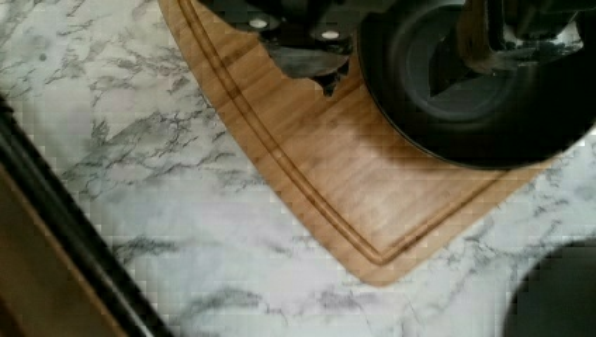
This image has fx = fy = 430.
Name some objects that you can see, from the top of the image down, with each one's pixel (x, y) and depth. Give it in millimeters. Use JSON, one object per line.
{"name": "dark round object", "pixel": [525, 117], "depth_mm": 315}
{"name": "wooden cutting board", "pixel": [377, 202], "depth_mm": 332}
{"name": "dark round object", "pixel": [557, 298], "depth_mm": 311}

